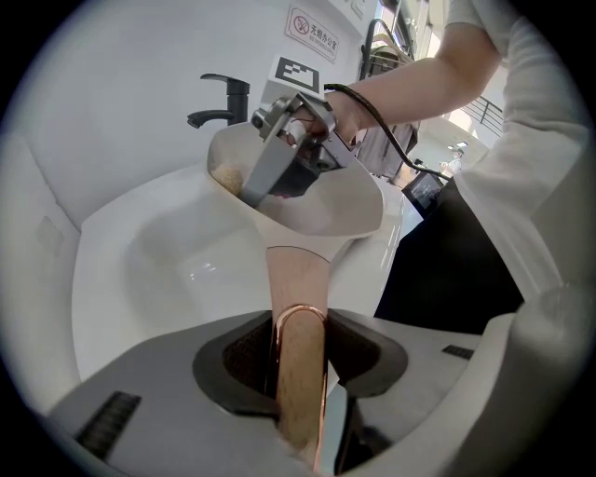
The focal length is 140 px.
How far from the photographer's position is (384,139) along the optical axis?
62.2 centimetres

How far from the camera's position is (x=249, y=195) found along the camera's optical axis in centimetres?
13.6

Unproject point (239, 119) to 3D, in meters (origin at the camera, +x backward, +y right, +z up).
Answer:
(-0.216, -0.116, 0.237)

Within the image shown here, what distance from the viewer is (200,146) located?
25.8 centimetres

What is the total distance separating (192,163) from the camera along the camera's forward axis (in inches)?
10.42

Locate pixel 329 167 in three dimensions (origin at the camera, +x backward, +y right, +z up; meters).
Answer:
(-0.174, 0.041, 0.097)

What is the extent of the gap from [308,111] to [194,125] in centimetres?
19.5

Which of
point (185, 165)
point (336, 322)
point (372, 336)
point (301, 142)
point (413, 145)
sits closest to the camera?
point (372, 336)

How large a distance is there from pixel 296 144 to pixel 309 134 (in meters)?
0.027

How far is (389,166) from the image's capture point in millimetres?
693

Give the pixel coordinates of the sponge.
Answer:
(224, 176)

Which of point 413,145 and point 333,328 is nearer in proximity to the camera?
point 333,328

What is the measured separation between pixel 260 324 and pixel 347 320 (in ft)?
0.162

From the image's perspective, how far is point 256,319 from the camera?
75 mm

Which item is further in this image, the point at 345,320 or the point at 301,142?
the point at 301,142

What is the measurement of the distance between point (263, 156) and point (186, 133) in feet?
0.924

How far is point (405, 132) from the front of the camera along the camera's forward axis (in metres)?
0.528

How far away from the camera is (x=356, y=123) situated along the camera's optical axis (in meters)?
0.156
